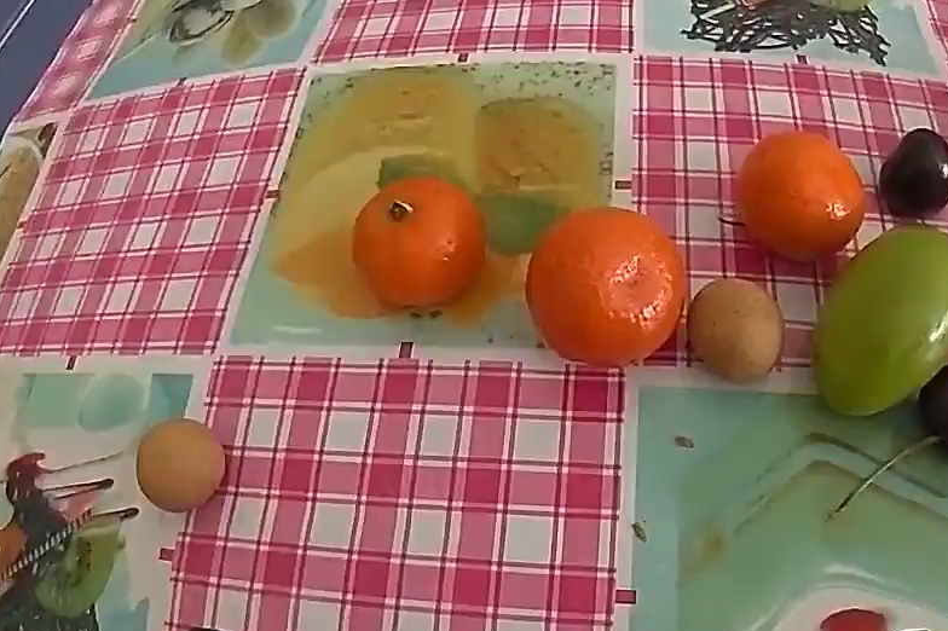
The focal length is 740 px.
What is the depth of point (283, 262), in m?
0.22
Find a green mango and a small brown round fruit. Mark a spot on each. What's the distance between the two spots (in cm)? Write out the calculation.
Green mango: at (897, 311), depth ≈ 16.7 cm
Small brown round fruit: at (736, 317), depth ≈ 17.6 cm
Gap across the image ≈ 3.9 cm
Depth gap = 17.6 − 16.7 = 0.9 cm
Distance = √(gap across the image² + depth gap²) = √(3.9² + 0.9²) = 4.0 cm
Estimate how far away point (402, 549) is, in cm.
18.5
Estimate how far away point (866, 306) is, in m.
0.17
